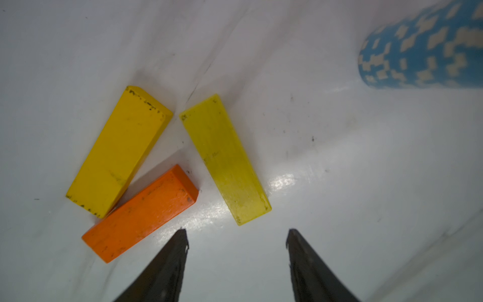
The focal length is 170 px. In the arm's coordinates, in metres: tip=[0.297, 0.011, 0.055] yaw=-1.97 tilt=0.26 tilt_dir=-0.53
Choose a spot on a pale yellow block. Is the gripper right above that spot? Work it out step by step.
Pale yellow block: pixel (224, 159)
Spot straight below the gripper: (235, 211)
Error right in the picture ~ -0.007 m
Error up in the picture ~ 0.037 m
Picture right, in the arm's axes = (cos(yaw), sin(yaw)) = (cos(-1.97), sin(-1.97)) = (-0.389, -0.921)
Picture up, in the arm's axes = (-sin(yaw), cos(yaw)) = (0.921, -0.389)
Move = error right * picture right + error up * picture up = -0.007 * (-0.389, -0.921) + 0.037 * (0.921, -0.389) = (0.037, -0.008) m
Goal = tip + move = (0.297, 0.011) + (0.037, -0.008) = (0.334, 0.003) m
Length of the move = sqrt(0.037**2 + (-0.008)**2) = 0.038 m
Lined up (within 0.02 m)? 0.038 >= 0.02, so no
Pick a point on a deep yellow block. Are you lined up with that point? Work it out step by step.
Deep yellow block: pixel (117, 151)
Spot straight below the gripper: (235, 211)
Error right in the picture ~ -0.079 m
Error up in the picture ~ 0.041 m
Picture right, in the arm's axes = (cos(yaw), sin(yaw)) = (cos(-1.97), sin(-1.97)) = (-0.389, -0.921)
Picture up, in the arm's axes = (-sin(yaw), cos(yaw)) = (0.921, -0.389)
Move = error right * picture right + error up * picture up = -0.079 * (-0.389, -0.921) + 0.041 * (0.921, -0.389) = (0.068, 0.057) m
Goal = tip + move = (0.297, 0.011) + (0.068, 0.057) = (0.365, 0.068) m
Length of the move = sqrt(0.068**2 + 0.057**2) = 0.089 m
Lined up (within 0.02 m)? 0.089 >= 0.02, so no
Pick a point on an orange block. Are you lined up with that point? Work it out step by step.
Orange block: pixel (141, 211)
Spot straight below the gripper: (235, 211)
Error right in the picture ~ -0.069 m
Error up in the picture ~ -0.001 m
Picture right, in the arm's axes = (cos(yaw), sin(yaw)) = (cos(-1.97), sin(-1.97)) = (-0.389, -0.921)
Picture up, in the arm's axes = (-sin(yaw), cos(yaw)) = (0.921, -0.389)
Move = error right * picture right + error up * picture up = -0.069 * (-0.389, -0.921) + (-0.001) * (0.921, -0.389) = (0.026, 0.064) m
Goal = tip + move = (0.297, 0.011) + (0.026, 0.064) = (0.323, 0.075) m
Length of the move = sqrt(0.026**2 + 0.064**2) = 0.069 m
Lined up (within 0.02 m)? 0.069 >= 0.02, so no
